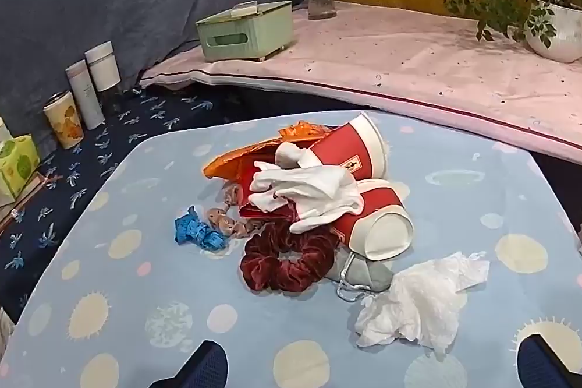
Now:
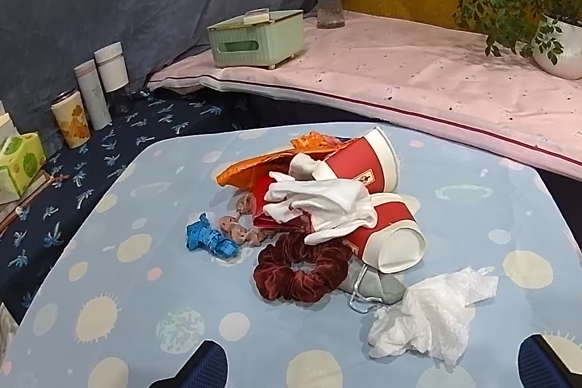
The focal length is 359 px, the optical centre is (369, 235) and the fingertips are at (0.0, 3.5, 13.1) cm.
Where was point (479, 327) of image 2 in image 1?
[470, 314]
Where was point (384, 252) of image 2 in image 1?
[371, 239]
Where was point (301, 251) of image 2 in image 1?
[287, 240]
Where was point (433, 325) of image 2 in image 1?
[421, 312]
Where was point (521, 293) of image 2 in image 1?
[514, 278]
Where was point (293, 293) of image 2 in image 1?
[279, 283]
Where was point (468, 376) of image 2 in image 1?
[459, 365]
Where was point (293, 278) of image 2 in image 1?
[279, 268]
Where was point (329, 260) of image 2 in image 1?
[315, 248]
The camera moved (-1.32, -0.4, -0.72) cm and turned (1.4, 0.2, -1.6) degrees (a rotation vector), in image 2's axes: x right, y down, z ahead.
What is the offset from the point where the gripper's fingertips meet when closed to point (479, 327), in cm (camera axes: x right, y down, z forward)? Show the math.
In image 1: (470, 314)
Lens distortion: too large to triangulate
Depth by eye ~ 29.2 cm
Right of the camera ~ 9.4 cm
Down from the camera ~ 7.9 cm
From the fingertips = (right, down, depth) - fingertips = (9.4, 7.9, 29.2) - (0.0, 3.5, 13.1) = (9.4, 4.4, 16.1) cm
Between the fingers? no
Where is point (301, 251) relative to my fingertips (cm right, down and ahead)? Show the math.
In image 1: (287, 240)
Lens distortion: small
Without the rotation = (287, 240) rotated by (-1.4, -0.2, 1.6) degrees = (285, 246)
Shift in x = 285 - 301 = -16 px
Pixels from centre = 285 - 369 = -84 px
Depth = (focal length * move right - pixels from centre * move ahead) / shift = (359 * (-1.32) - (-84) * (-0.72)) / (-16) = (-473.88 - 60.48) / (-16) = -534.36 / (-16) = 33.4 cm
Right of the camera = (x - centre x) * depth / focal length = (301 - 369) * 33.4 / 359 = -6.3 cm
Down from the camera = (y - centre y) * depth / focal length = (251 - 235) * 33.4 / 359 = 1.5 cm
From the fingertips = (right, down, depth) - fingertips = (-6.3, 1.5, 33.4) - (0.0, 3.5, 13.1) = (-6.3, -2.0, 20.3) cm
Between the fingers? no
